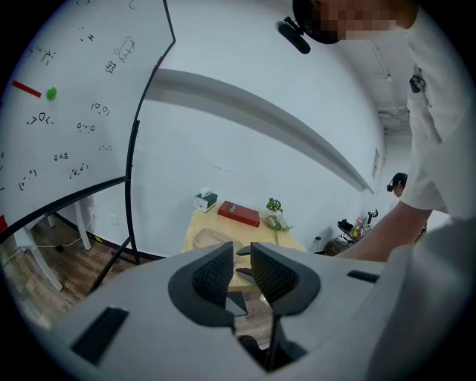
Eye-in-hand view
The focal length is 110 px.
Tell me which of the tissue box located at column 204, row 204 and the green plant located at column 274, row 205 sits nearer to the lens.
the tissue box
